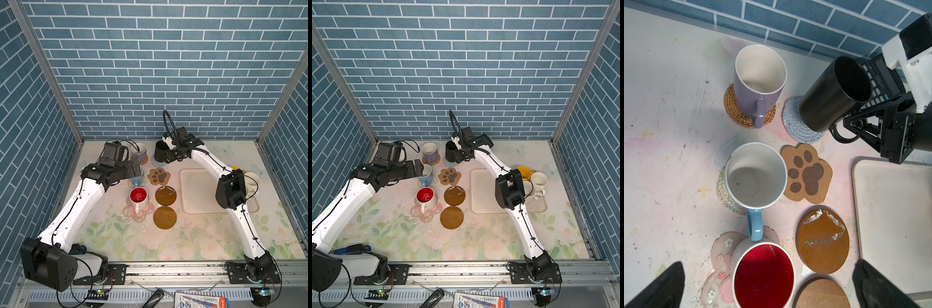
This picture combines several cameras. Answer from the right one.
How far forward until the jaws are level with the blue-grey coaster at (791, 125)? About 31.0 cm.
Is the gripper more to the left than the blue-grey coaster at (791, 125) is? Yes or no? yes
